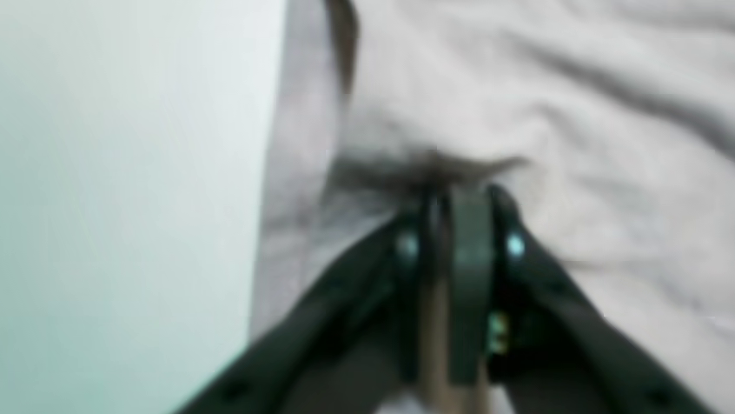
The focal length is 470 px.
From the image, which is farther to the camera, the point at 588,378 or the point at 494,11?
the point at 494,11

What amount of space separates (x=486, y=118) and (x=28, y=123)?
0.365 feet

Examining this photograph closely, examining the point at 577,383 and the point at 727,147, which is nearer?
the point at 577,383

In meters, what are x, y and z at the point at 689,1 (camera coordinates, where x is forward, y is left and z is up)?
(0.128, -0.093, 0.060)

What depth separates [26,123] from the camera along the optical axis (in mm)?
127

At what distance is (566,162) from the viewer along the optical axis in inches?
5.00

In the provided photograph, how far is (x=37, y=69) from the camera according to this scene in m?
0.127

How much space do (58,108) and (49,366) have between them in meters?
0.062

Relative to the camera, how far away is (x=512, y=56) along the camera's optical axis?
0.431 feet

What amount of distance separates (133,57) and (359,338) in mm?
91

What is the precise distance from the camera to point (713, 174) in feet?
0.411

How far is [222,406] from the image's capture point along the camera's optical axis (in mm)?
62

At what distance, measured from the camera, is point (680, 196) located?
0.124m

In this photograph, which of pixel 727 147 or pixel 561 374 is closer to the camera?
pixel 561 374

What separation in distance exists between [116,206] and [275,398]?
3.33 inches

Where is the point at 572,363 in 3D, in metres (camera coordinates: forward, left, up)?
(0.067, -0.032, -0.024)

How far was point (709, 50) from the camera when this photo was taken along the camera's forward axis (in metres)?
0.130

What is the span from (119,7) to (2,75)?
0.031 m

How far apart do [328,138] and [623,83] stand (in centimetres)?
8.4

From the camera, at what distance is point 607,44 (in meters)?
0.128

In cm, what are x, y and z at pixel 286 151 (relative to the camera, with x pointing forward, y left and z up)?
(12.8, 2.0, 1.4)
